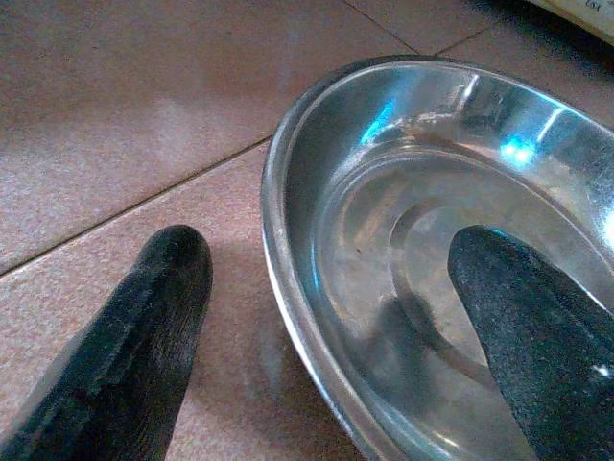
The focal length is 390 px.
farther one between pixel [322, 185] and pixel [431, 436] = Pixel [322, 185].
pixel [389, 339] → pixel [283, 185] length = 5.6 cm.
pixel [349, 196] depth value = 14.1 cm.
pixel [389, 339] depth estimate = 11.5 cm.
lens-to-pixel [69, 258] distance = 10.8 cm.
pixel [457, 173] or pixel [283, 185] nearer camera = Pixel [283, 185].
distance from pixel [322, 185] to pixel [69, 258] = 8.0 cm.
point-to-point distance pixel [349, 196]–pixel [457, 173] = 5.4 cm.
